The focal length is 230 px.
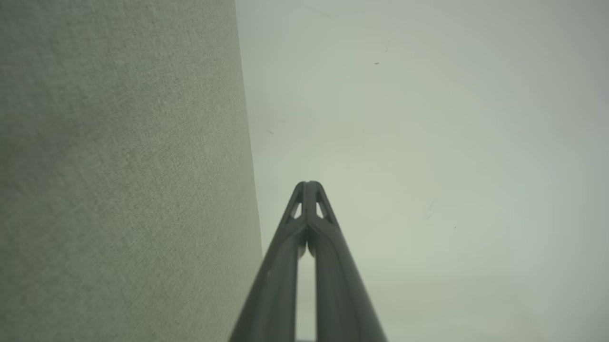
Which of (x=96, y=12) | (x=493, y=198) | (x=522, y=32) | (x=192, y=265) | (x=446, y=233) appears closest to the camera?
(x=96, y=12)

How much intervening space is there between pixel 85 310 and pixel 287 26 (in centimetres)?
48.6

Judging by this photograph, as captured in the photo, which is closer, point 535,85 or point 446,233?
point 535,85

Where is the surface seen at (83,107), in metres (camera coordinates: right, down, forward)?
(-0.095, -0.024, 0.097)

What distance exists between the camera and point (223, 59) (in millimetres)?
232

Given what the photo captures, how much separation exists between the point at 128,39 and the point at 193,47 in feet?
0.205

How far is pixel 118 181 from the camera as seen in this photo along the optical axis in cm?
11.9

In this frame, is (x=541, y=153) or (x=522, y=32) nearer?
(x=522, y=32)

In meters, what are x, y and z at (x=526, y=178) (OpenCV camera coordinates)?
(0.590, 0.042, 0.582)

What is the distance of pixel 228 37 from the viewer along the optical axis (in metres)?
0.237

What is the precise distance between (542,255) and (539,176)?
0.348 m

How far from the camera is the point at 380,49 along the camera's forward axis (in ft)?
1.509

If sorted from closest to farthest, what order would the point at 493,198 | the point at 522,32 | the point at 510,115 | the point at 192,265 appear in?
the point at 192,265 < the point at 522,32 < the point at 510,115 < the point at 493,198

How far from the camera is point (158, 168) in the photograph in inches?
5.79

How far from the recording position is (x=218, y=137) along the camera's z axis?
0.234 meters

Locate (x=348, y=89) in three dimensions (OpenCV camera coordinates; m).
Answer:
(0.101, -0.162, 0.510)

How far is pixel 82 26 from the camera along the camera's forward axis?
3.60 inches

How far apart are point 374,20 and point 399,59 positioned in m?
0.092

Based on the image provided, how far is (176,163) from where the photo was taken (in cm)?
16.5

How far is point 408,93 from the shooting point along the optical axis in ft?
1.664

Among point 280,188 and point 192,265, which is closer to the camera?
point 192,265

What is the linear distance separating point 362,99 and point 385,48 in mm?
111

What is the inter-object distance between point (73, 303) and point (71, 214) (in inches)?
1.76
